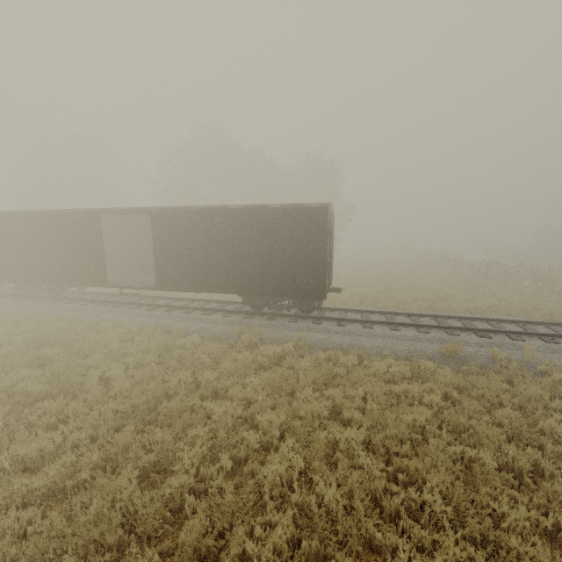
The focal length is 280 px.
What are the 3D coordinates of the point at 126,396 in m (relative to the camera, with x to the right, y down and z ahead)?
(-3.84, 2.88, 7.01)

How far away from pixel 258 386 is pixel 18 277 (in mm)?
16077

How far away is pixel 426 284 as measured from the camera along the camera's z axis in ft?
76.5

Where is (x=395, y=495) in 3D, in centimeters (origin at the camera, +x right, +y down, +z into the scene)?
(182, 341, 446)

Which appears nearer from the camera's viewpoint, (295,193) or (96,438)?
(96,438)

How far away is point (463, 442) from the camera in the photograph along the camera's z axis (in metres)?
5.35

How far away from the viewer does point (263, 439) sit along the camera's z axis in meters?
5.85

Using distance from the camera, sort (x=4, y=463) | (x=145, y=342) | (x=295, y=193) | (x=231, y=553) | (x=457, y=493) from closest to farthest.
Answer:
1. (x=231, y=553)
2. (x=457, y=493)
3. (x=4, y=463)
4. (x=145, y=342)
5. (x=295, y=193)

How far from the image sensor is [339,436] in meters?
5.57

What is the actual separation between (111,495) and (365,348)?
8.05 m

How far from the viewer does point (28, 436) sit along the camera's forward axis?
237 inches

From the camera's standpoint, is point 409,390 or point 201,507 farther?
point 409,390

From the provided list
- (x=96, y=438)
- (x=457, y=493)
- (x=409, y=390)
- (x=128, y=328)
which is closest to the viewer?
(x=457, y=493)

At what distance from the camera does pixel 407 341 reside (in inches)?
412

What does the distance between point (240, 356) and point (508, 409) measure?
286 inches

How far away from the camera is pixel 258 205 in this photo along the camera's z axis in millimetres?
12312

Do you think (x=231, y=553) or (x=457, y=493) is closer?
(x=231, y=553)

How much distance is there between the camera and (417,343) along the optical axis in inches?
402

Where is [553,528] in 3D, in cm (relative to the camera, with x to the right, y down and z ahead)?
(393, 356, 405)

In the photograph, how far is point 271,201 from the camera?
34.6 meters

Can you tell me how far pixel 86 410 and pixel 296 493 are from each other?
5.28 meters
